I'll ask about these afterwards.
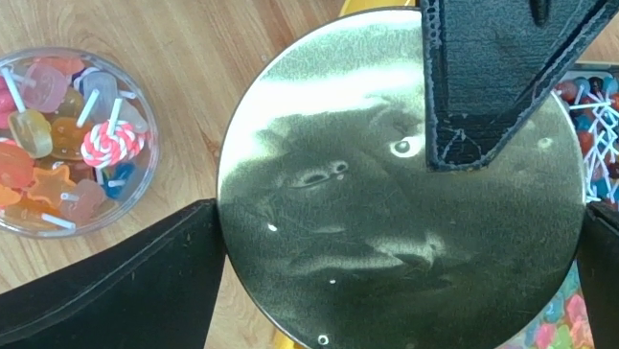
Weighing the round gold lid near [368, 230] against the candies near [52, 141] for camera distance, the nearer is the round gold lid.
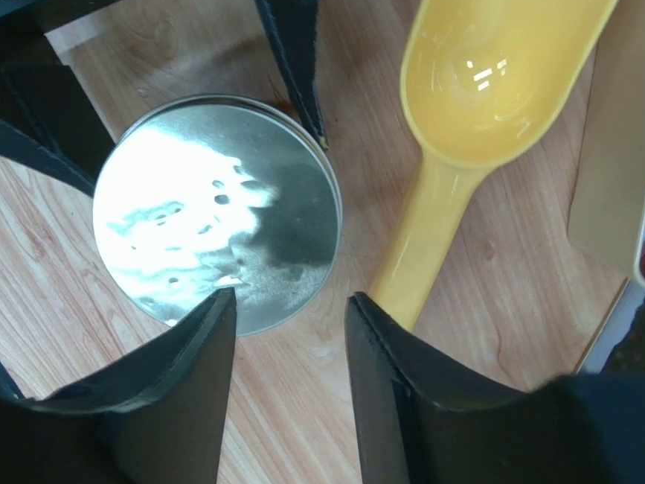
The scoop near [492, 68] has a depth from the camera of 7.5 in.
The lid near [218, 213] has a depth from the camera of 6.1 in.
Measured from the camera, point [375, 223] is 9.0 in away.
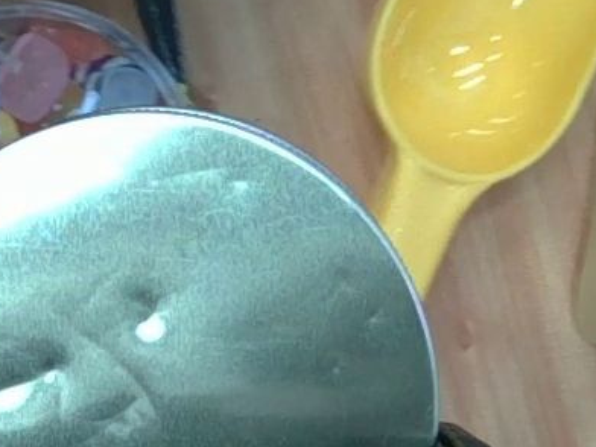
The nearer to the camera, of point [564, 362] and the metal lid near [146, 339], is the metal lid near [146, 339].
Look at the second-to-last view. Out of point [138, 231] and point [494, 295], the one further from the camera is point [494, 295].
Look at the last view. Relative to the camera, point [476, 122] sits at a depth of 11.4 in.
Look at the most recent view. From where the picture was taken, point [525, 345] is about 12.8 in away.
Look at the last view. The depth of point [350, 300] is 5.2 in.
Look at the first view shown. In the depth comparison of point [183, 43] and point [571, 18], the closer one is point [571, 18].
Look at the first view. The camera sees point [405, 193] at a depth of 5.2 in.
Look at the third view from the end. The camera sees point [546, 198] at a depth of 5.0 in.
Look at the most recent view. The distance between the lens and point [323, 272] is 5.2 in.
